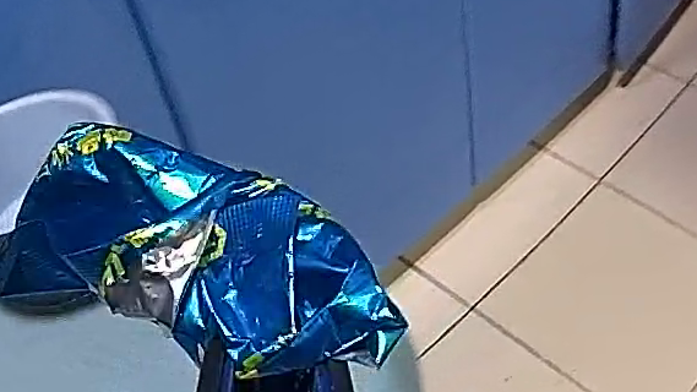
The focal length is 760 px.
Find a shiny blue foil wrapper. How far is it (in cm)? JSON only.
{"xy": [200, 246], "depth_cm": 12.4}
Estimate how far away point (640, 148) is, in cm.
108.4
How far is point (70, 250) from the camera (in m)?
0.135
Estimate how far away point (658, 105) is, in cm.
114.0
